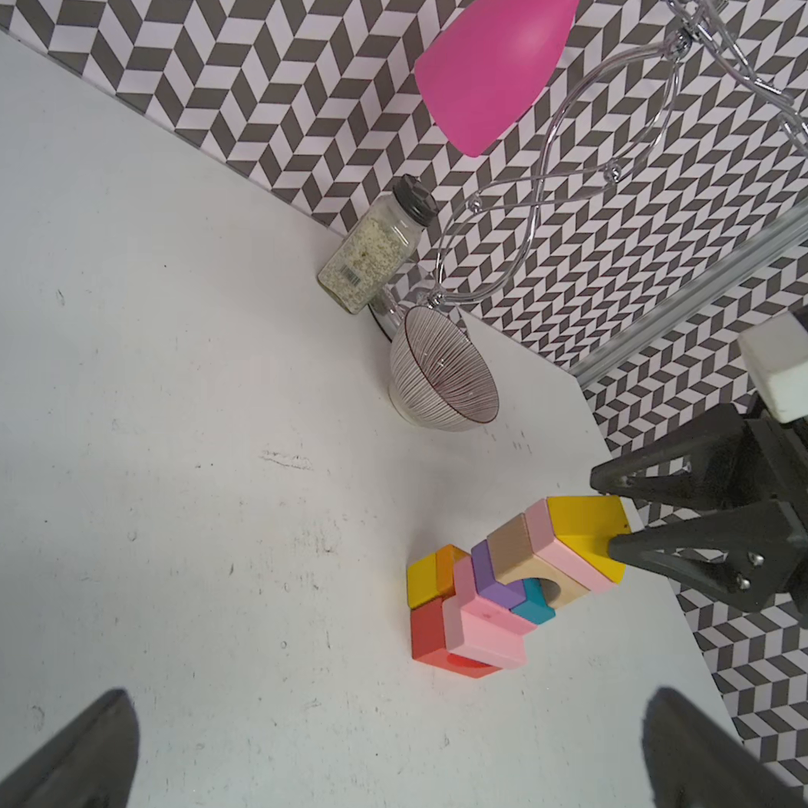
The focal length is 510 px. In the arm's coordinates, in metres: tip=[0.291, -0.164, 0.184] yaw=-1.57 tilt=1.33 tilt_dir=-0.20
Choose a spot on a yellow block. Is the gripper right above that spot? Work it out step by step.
Yellow block: pixel (583, 525)
Where the gripper would land: below the picture
Gap right in the picture ≈ 0.180 m
Gap up in the picture ≈ 0.141 m
Picture right, in the arm's axes = (cos(yaw), sin(yaw)) = (cos(-1.57), sin(-1.57)) = (0.001, -1.000)
Picture up, in the arm's axes = (-sin(yaw), cos(yaw)) = (1.000, 0.001)
Move = gap right * picture right + gap up * picture up = 0.180 * (0.001, -1.000) + 0.141 * (1.000, 0.001) = (0.141, -0.180) m
Target = tip + move = (0.291, -0.164) + (0.141, -0.180) = (0.432, -0.344) m
Length of the move = sqrt(0.141^2 + (-0.180)^2) = 0.229 m
Lined up (within 0.02 m)? 0.229 >= 0.02, so no
